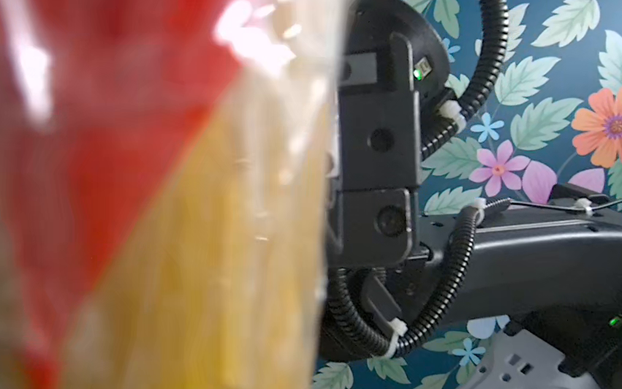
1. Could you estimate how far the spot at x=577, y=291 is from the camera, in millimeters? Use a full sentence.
Looking through the camera, the spot at x=577, y=291 is about 369 millimeters away.
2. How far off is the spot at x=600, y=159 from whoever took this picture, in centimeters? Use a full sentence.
The spot at x=600, y=159 sits 72.5 centimeters from the camera.
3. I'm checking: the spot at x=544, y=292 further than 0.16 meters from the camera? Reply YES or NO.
YES
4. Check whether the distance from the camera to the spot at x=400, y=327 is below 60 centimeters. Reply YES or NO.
YES
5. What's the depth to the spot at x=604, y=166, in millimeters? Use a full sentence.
The distance between the lens and the spot at x=604, y=166 is 726 millimeters.
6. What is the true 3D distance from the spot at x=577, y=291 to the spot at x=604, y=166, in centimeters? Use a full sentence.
The straight-line distance between the spot at x=577, y=291 and the spot at x=604, y=166 is 40.4 centimeters.
